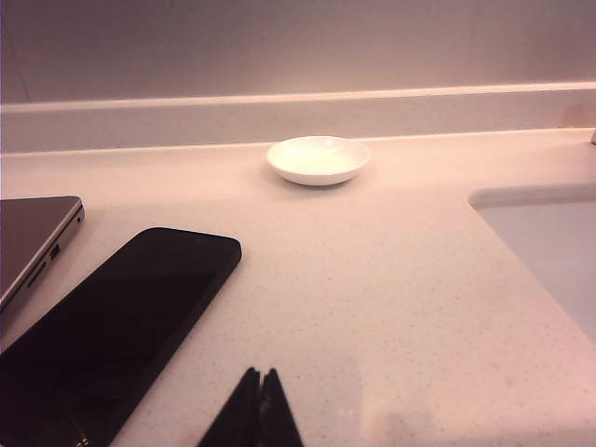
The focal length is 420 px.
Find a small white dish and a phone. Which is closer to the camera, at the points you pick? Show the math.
Small white dish: pixel (319, 159), depth: about 44.1 cm
Phone: pixel (121, 318), depth: about 23.7 cm
Depths: 23.7 < 44.1
Answer: phone
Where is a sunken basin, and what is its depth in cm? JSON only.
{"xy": [549, 242], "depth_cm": 31.9}
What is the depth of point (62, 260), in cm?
30.0
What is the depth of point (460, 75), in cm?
50.9
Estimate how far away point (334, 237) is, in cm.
32.3
